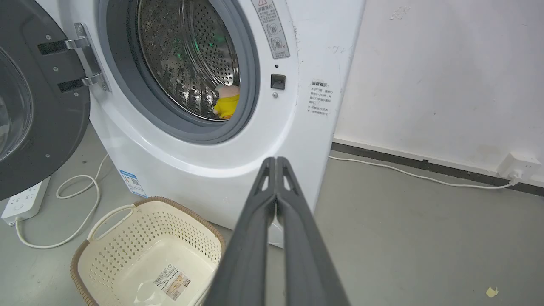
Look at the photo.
Prompt: Which has the larger depth value, pixel [272, 42] or pixel [362, 55]? Use a full sentence.
Response: Looking at pixel [272, 42] and pixel [362, 55], the one further back is pixel [362, 55].

Prompt: Can you tell how far pixel [381, 123] is from the camera? Use a full sentence.
Response: In this image, the depth of pixel [381, 123] is roughly 81.0 centimeters.

Prompt: How much farther into the scene does pixel [417, 12] lie than pixel [325, 26]? Use a full sentence.
Response: The offset in depth of pixel [417, 12] relative to pixel [325, 26] is 35.1 centimeters.

Prompt: Pick the farther one: pixel [320, 85] or pixel [463, 71]. Use a full sentence.
Response: Measured from the camera, the farther of pixel [320, 85] and pixel [463, 71] is pixel [463, 71].

Prompt: Pixel [325, 26] is how far from pixel [463, 71]? Use a full sentence.
Response: The straight-line distance between pixel [463, 71] and pixel [325, 26] is 67.3 centimeters.

